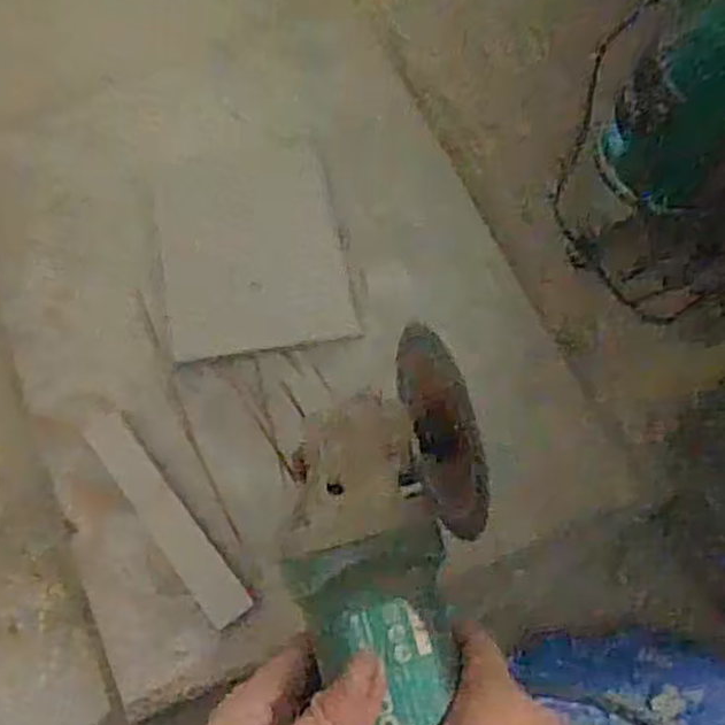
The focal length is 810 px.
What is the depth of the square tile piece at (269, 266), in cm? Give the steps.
Edges: (237, 154), (266, 350)
Actual span ≈ 13.5 cm
Span in pixels = sqrt((266 - 237)^2 + (350 - 154)^2) = 198 px
Depth = focal length * actual span / span in pixels = 810 * 13.5 / 198 = 55.2 cm
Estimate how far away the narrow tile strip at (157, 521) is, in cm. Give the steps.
Edges: (91, 415), (239, 620)
Actual span ≈ 15.4 cm
Span in pixels = sqrt((239 - 91)^2 + (620 - 415)^2) = 253 px
Depth = focal length * actual span / span in pixels = 810 * 15.4 / 253 = 49.3 cm
